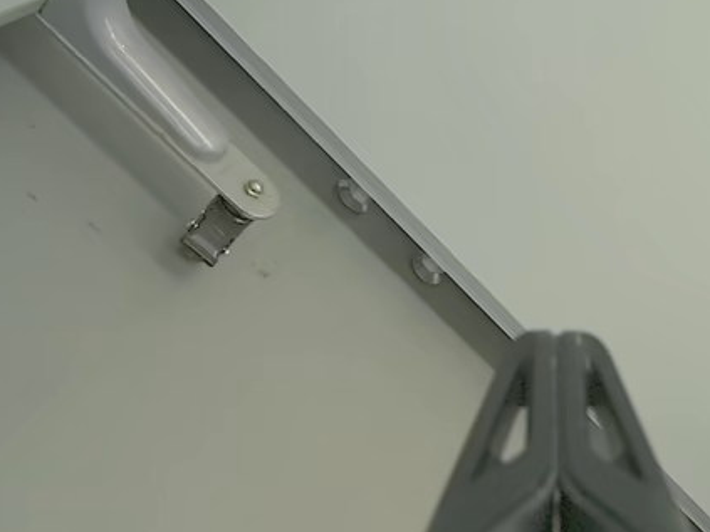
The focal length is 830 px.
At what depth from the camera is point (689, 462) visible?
2.472 feet

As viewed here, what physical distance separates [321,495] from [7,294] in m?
0.244

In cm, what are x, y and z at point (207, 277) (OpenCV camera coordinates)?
(-10.7, 1.0, 65.3)

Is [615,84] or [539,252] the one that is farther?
[539,252]

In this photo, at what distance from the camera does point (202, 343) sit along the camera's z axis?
618mm

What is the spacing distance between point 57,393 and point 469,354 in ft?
1.270

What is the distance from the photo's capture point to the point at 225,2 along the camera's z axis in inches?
26.58

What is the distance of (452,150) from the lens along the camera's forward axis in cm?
66.9

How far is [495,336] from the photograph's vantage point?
32.93 inches

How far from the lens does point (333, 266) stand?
74.1 cm

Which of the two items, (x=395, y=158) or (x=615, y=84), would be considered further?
(x=395, y=158)

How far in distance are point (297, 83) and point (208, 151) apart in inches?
4.60

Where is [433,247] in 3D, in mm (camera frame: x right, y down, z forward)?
(71, -16, 730)

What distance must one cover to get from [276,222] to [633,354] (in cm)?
33.5

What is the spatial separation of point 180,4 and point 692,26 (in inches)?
15.56

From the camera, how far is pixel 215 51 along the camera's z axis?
0.736m

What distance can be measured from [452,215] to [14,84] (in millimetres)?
332

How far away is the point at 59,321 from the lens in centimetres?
56.2

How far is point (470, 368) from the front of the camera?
2.584 feet

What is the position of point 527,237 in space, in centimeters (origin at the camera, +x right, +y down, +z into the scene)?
(14.6, -2.5, 68.7)
